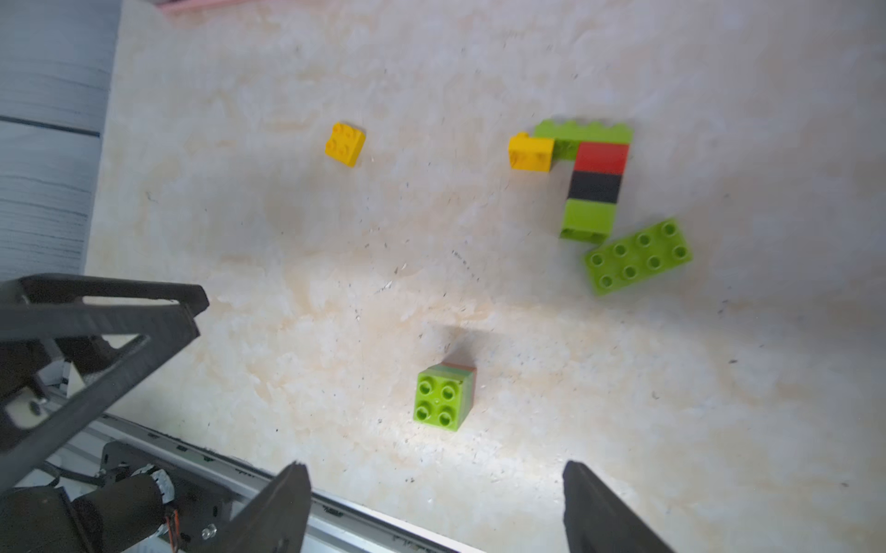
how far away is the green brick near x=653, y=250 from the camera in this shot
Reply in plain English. The distance between the lens and the green brick near x=653, y=250 is 8.5 inches.
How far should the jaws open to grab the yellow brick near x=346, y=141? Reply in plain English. For the yellow brick near x=346, y=141, the width is 1.3 inches.
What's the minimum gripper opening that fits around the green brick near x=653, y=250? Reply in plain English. Edge to edge, the green brick near x=653, y=250 spans 1.2 inches.
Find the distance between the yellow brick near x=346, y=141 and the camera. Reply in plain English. Relative to the camera, the yellow brick near x=346, y=141 sits at a depth of 11.7 inches.
